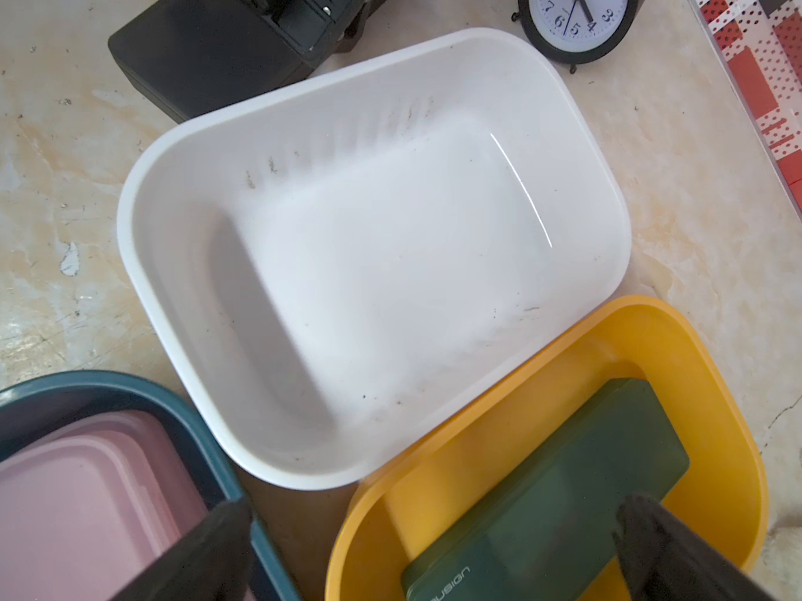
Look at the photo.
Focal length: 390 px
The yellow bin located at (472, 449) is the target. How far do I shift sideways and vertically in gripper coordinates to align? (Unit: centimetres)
right 2.5 cm and down 9.9 cm
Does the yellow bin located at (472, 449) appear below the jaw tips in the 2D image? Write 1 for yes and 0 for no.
0
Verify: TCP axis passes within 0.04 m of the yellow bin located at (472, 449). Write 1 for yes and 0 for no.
0
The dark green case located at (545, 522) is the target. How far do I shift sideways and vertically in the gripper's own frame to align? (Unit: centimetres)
right 6.6 cm and down 12.1 cm
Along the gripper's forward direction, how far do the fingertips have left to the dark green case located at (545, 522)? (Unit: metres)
approx. 0.093 m
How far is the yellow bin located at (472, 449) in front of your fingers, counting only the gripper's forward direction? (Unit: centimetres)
approx. 12.4 cm
